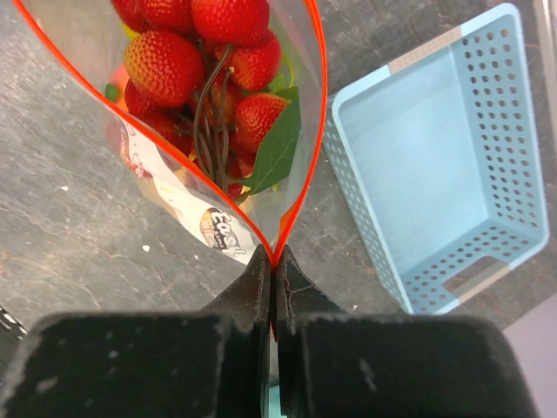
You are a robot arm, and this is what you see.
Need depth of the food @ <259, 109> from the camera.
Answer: 18.1 centimeters
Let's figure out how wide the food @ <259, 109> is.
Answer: 2.1 centimeters
